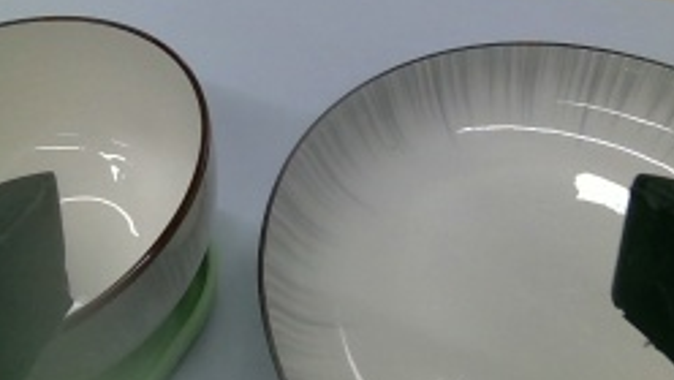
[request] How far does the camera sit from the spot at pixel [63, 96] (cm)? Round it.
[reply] About 19 centimetres from the camera.
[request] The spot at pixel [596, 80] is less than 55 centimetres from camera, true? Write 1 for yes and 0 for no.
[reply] 1
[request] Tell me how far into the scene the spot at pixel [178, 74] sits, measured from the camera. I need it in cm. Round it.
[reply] Maybe 17 centimetres.
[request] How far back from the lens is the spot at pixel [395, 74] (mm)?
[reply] That's 216 millimetres.
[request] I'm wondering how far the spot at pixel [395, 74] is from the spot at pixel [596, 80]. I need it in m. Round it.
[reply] I'd say 0.07 metres.
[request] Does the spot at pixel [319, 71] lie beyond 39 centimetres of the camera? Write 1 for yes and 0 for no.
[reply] 0
